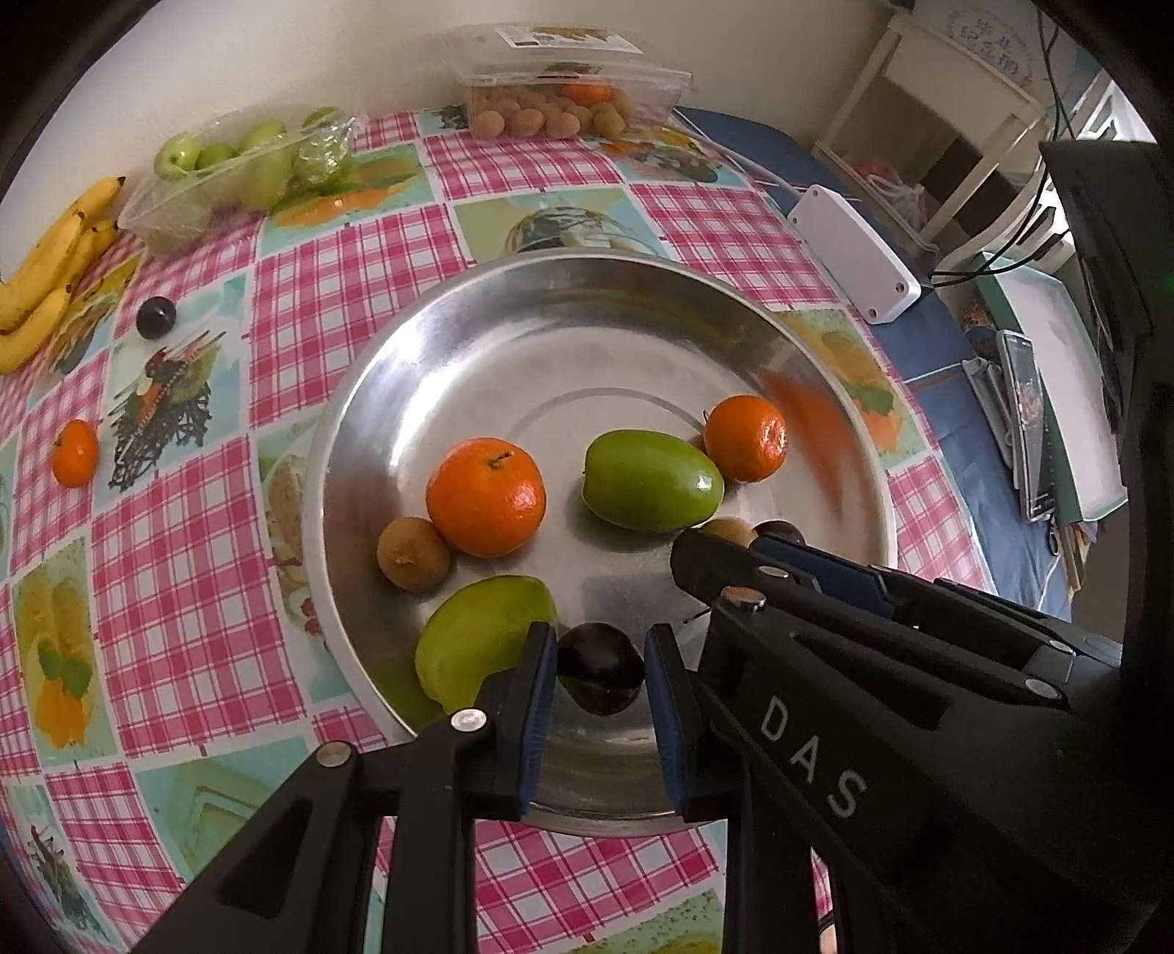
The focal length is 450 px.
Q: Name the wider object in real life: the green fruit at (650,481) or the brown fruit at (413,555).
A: the green fruit
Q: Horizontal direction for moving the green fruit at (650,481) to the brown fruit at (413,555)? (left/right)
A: left
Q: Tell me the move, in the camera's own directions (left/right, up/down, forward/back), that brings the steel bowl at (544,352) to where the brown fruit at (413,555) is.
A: 1.4 in left / 3.4 in down / 2.2 in back
